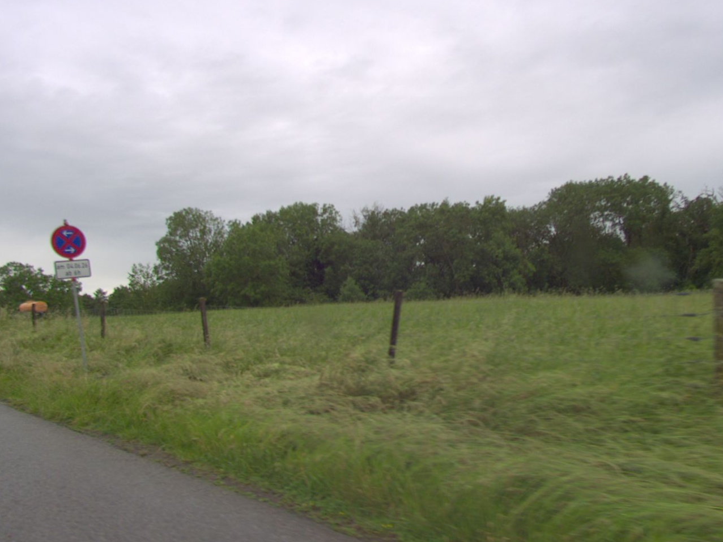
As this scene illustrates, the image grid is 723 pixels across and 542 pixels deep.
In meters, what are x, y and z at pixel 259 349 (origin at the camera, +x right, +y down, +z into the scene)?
(-1.57, 1.18, 8.66)

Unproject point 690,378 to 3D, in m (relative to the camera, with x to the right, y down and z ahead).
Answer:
(3.00, 0.95, 5.06)

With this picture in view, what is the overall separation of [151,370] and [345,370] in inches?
155

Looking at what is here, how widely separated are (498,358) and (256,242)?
7097 centimetres

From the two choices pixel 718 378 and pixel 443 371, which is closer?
pixel 718 378

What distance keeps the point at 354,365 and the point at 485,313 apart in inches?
244

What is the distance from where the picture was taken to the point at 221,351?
9.53 meters

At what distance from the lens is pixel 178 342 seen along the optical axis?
10.8 metres

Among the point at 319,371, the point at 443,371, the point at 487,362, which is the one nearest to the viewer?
the point at 487,362

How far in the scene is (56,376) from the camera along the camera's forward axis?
29.4ft

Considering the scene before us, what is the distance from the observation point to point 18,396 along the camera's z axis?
9293 millimetres

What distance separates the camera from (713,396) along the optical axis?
15.7ft

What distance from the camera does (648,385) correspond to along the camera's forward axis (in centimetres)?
477

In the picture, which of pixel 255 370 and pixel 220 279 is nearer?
pixel 255 370

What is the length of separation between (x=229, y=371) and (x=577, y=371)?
531cm

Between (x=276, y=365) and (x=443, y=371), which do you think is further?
(x=276, y=365)

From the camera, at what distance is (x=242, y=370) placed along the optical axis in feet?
28.1

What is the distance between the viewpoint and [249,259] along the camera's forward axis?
243ft

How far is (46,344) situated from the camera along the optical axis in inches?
579

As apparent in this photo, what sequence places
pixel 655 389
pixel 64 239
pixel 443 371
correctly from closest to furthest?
pixel 655 389, pixel 443 371, pixel 64 239

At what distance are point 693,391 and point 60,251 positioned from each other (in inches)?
391

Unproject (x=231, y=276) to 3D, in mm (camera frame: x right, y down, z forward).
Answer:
(-16539, 652, 72413)

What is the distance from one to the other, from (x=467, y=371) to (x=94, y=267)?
767 centimetres
